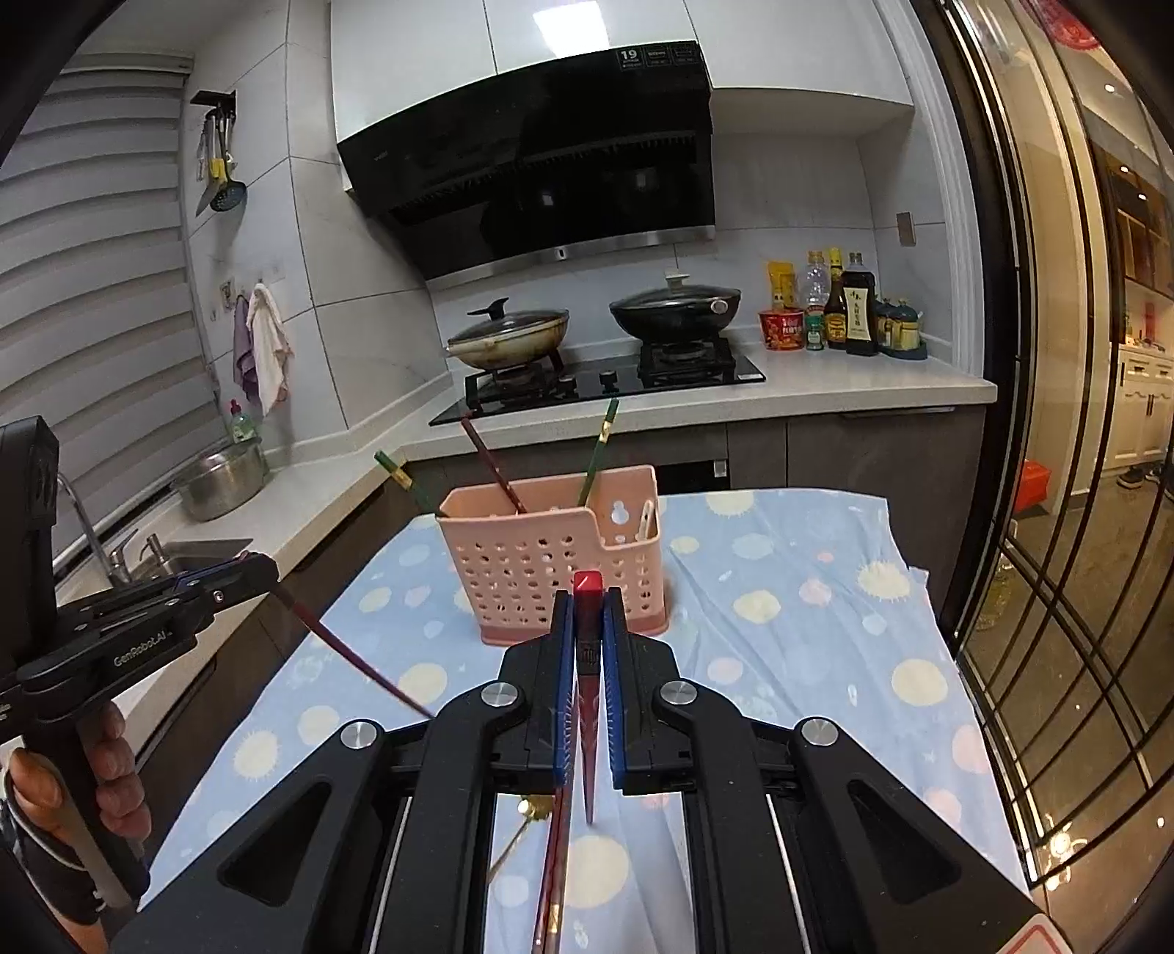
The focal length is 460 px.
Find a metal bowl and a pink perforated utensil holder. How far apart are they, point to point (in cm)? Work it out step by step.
Metal bowl: pixel (221, 478), depth ≈ 76.3 cm
Pink perforated utensil holder: pixel (511, 558), depth ≈ 37.1 cm
Offset in the image plane ≈ 75.1 cm
Depth offset = 76.3 - 37.1 = 39.2 cm
Straight-line distance = √(offset in the image plane² + depth offset²) = √(75.1² + 39.2²) = 84.7 cm
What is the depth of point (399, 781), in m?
0.062
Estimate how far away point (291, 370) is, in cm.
88.2
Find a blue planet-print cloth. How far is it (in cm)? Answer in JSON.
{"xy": [800, 610], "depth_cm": 38.9}
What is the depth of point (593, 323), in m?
1.313
